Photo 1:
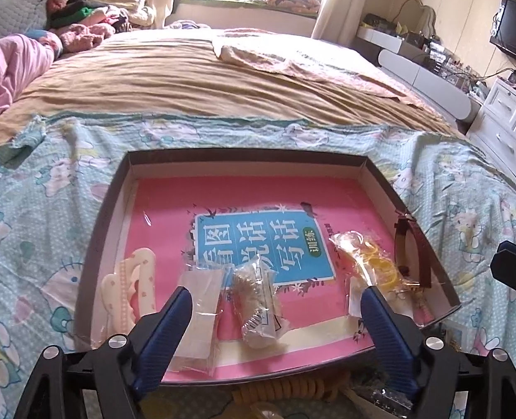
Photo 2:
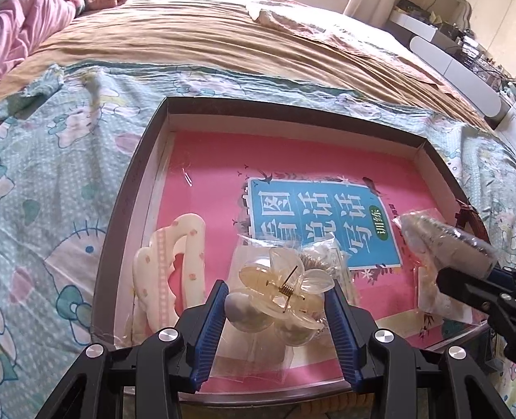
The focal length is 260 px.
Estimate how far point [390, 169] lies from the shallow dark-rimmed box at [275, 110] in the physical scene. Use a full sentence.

The segment joining the shallow dark-rimmed box at [275, 110] and point [390, 169] has a length of 0.143m.

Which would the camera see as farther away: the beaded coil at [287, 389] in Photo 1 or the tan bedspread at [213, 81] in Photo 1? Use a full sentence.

Of the beaded coil at [287, 389] in Photo 1 and the tan bedspread at [213, 81] in Photo 1, the more remote from the camera is the tan bedspread.

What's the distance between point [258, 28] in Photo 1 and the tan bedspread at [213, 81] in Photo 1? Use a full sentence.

The tan bedspread at [213, 81] in Photo 1 lies at a distance from point [258, 28] in Photo 1 of about 2.277m.

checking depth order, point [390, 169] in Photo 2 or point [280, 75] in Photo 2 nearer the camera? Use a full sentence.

Looking at point [390, 169] in Photo 2 and point [280, 75] in Photo 2, the camera sits closer to point [390, 169] in Photo 2.

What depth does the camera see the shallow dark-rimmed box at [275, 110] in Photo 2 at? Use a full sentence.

Relative to the camera, the shallow dark-rimmed box at [275, 110] in Photo 2 sits at a depth of 0.232m.

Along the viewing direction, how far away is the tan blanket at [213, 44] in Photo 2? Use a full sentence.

The tan blanket at [213, 44] in Photo 2 sits 0.430m from the camera.

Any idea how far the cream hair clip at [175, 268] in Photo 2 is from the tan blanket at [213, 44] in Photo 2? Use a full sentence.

Going straight from the cream hair clip at [175, 268] in Photo 2 to the tan blanket at [213, 44] in Photo 2 covers 0.472m.

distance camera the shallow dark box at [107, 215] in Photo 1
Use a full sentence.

In camera coordinates, the shallow dark box at [107, 215] in Photo 1 has a depth of 0.199m.

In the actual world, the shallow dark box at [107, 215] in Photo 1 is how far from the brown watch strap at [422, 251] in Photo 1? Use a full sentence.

The straight-line distance between the shallow dark box at [107, 215] in Photo 1 and the brown watch strap at [422, 251] in Photo 1 is 0.291m.

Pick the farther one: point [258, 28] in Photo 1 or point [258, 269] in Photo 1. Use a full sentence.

Given point [258, 28] in Photo 1 and point [258, 269] in Photo 1, the farther one from the lens is point [258, 28] in Photo 1.

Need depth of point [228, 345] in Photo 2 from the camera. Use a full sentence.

The estimated depth of point [228, 345] in Photo 2 from the camera is 0.123m.

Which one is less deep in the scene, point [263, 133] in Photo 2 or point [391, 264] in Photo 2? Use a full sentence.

Of point [263, 133] in Photo 2 and point [391, 264] in Photo 2, nearest the camera position is point [391, 264] in Photo 2.

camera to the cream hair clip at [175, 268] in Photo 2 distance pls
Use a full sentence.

The cream hair clip at [175, 268] in Photo 2 sits 0.129m from the camera.

